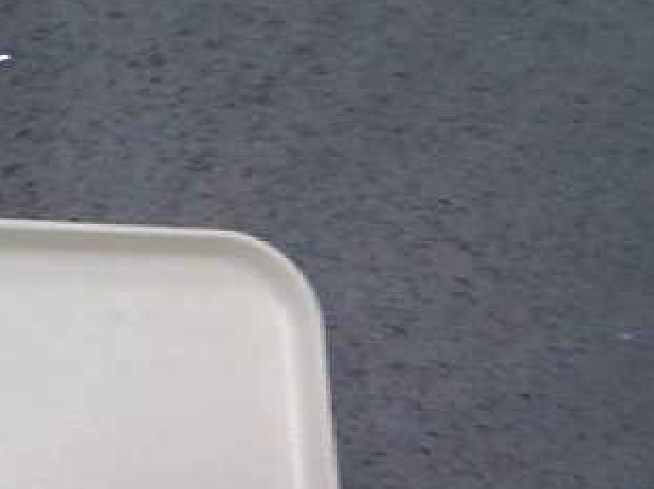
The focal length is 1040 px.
Find the depth of the spot at pixel [337, 305]. (in centimeters) 37.3
Tell me if the spot at pixel [229, 259] is beyond 27 cm from the camera. Reply YES or NO. YES
Is the spot at pixel [142, 291] nearer the camera than the spot at pixel [602, 208], or is it the reverse? spot at pixel [142, 291]
What's the distance to the spot at pixel [614, 477] from the camera position? (in centimeters) 39.3
How far is the spot at pixel [259, 233] from me, looking through this camera? (in centimeters) 37.1
From the camera, how far is the spot at pixel [153, 30]? (in centimeters) 38.4
Could you work out the distance between the spot at pixel [259, 233] and the spot at pixel [153, 30]? (in centimeters) 8.5
